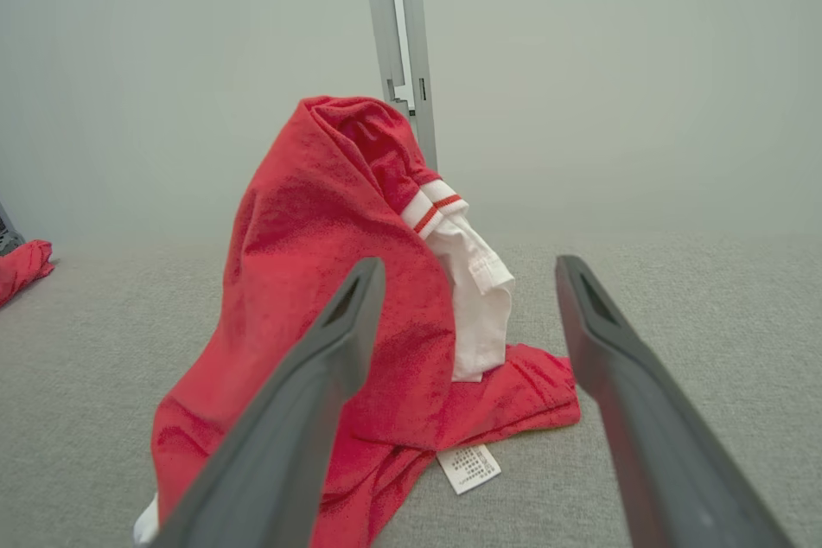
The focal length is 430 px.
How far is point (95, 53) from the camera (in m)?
0.753
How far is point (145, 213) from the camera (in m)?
0.894
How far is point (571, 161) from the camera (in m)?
0.710
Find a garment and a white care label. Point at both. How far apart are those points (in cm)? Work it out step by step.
Garment: pixel (336, 207), depth: about 18.9 cm
White care label: pixel (471, 467), depth: about 22.1 cm
Difference in the image plane: about 14.6 cm
Depth difference = 22.1 - 18.9 = 3.2 cm
Straight-line distance = sqrt(difference in the image plane^2 + depth difference^2) = sqrt(14.6^2 + 3.2^2) = 14.9 cm
